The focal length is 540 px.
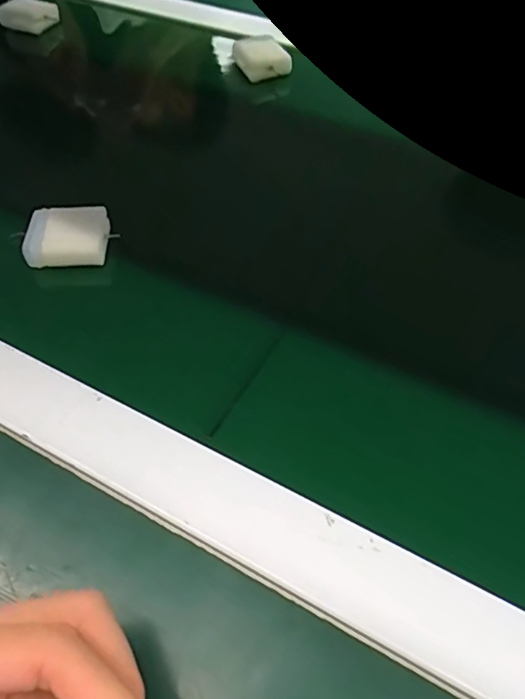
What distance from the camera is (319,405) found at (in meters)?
0.68

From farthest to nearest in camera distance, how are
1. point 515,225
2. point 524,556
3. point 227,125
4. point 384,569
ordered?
point 227,125
point 515,225
point 524,556
point 384,569

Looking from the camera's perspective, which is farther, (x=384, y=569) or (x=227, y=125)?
(x=227, y=125)

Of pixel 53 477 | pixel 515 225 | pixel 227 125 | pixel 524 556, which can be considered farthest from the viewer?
pixel 227 125

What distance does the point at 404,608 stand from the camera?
221mm

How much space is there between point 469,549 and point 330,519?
439mm

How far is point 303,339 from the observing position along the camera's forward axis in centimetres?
68.3

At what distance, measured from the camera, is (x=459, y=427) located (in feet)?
2.14

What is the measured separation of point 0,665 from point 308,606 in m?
0.12

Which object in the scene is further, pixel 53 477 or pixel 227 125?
pixel 227 125

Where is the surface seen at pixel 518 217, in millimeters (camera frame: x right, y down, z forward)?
(304, -156, 640)

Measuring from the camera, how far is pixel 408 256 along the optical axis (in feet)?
2.20

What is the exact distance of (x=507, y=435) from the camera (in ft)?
2.10

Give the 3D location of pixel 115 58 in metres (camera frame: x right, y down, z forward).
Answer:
(-0.230, -0.456, 0.844)

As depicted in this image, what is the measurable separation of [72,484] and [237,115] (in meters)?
1.03

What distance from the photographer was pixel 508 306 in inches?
26.05

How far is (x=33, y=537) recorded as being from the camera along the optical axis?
0.24 meters

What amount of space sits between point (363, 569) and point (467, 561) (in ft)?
1.44

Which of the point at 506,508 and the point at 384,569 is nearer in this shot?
the point at 384,569

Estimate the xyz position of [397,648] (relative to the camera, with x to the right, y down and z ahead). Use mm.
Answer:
(54, 120, 215)

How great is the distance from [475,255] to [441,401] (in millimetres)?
184

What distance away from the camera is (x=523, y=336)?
65.8cm

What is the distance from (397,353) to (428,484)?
165mm
